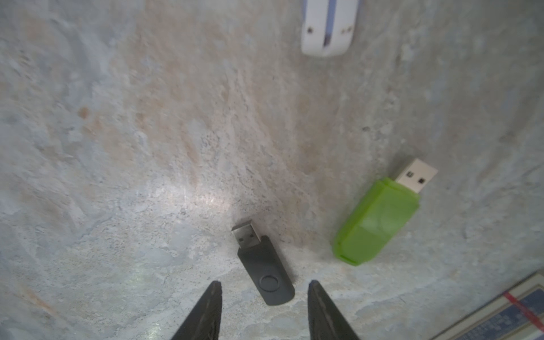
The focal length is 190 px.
Query: If you're looking at the black usb drive located at (266,272) in the image and want to look at the green drive located at (377,223) next, which way do you shift your gaze, left or right?
Result: right
Query: Which way, right or left in the image, would the black usb drive located at (266,272) be shoved if the green drive located at (377,223) were pushed straight into it?
Result: left
